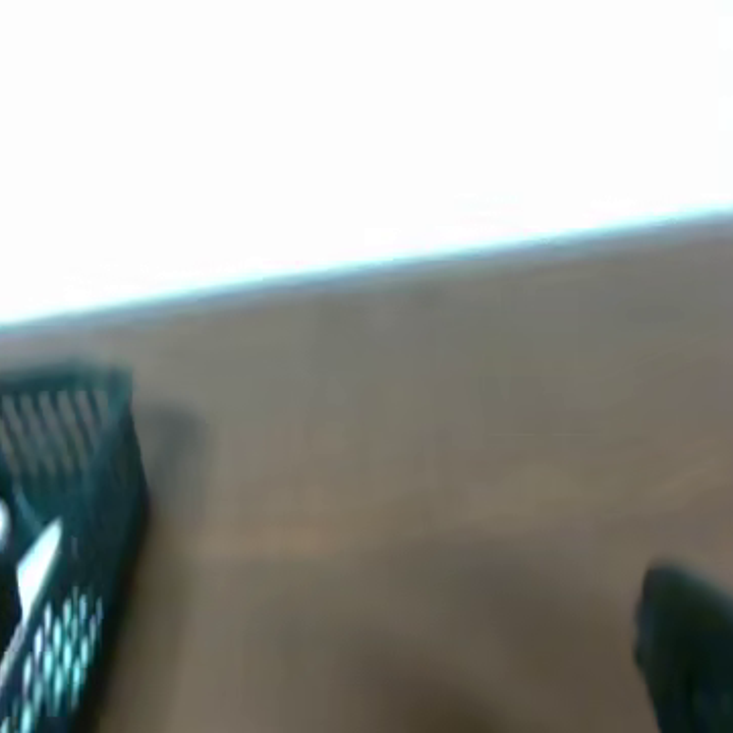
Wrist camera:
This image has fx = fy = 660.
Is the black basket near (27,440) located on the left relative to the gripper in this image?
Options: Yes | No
Yes
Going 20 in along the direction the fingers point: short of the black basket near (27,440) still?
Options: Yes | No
No
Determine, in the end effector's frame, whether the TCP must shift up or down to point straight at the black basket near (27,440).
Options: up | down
down
